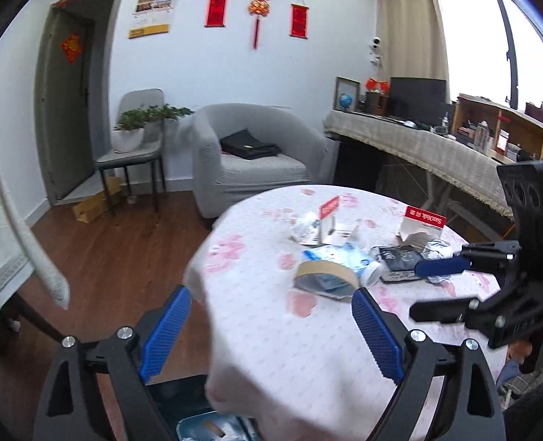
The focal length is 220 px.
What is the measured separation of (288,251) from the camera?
0.271 metres

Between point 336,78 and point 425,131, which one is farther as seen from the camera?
point 336,78

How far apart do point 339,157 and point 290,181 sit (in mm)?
616

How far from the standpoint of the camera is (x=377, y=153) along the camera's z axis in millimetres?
1592

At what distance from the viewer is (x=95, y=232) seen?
3.522ft

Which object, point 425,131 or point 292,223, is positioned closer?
point 292,223

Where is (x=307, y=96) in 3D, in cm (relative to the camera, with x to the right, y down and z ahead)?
(28.8, -98.3, 153.3)

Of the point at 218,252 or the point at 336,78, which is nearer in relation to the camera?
the point at 218,252

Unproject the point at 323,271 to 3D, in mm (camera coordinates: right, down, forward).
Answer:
(49, 48, 200)

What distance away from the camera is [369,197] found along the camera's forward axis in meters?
0.463

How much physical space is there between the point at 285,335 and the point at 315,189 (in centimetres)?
34.4

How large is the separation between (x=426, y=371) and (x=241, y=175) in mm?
1067

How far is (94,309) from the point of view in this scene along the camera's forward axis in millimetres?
633

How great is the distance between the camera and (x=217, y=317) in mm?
178

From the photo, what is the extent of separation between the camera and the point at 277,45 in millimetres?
1265

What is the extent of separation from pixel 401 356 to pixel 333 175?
1.660m

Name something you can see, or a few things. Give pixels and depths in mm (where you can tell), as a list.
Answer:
- grey armchair (254,159): 1215 mm
- black packet (401,259): 230 mm
- pale cloth (6,249)
- blue-white packet (338,258)
- long sideboard (433,152): 790 mm
- dark teal bin (214,435)

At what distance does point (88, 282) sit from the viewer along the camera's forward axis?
29.30 inches
